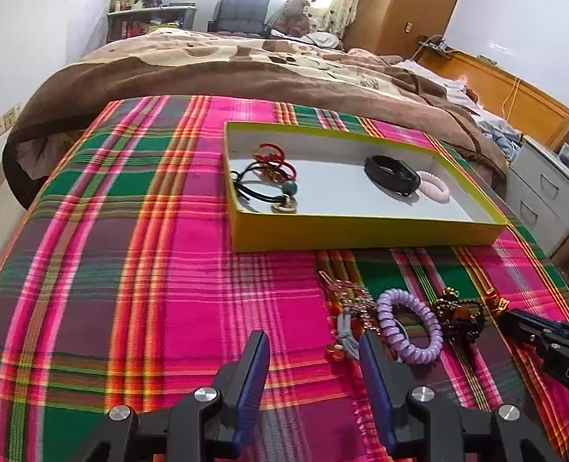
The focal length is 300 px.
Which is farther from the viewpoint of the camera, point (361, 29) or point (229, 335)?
point (361, 29)

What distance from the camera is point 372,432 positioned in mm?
118

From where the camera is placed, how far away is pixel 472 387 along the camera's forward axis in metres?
0.142

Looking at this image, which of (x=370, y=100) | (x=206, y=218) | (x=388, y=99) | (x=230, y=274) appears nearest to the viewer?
(x=230, y=274)

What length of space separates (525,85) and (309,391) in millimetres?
1877

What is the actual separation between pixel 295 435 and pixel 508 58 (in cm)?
217.2

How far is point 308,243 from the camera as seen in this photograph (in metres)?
0.202

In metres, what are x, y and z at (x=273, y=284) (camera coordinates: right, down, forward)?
(-0.007, 0.033, 0.181)

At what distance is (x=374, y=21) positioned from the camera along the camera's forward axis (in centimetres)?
190.8

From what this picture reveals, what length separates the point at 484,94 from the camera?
54.66 inches

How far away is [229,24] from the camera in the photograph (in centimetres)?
214.5

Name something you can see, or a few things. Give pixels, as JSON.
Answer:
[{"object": "red cord bracelet", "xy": [269, 156]}, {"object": "purple coil band", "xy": [409, 327]}, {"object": "pink bracelet", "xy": [435, 185]}, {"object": "grey band", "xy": [344, 329]}, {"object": "black cord necklace", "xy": [267, 193]}, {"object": "dark beaded bracelet", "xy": [458, 315]}]

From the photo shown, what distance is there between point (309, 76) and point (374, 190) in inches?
30.18

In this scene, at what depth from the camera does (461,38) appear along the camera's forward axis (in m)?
1.613

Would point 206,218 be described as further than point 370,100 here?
No

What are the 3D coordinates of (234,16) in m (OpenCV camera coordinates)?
(-0.513, -1.976, 2.145)

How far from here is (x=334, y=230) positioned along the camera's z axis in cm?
19.8

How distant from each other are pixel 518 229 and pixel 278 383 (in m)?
0.390
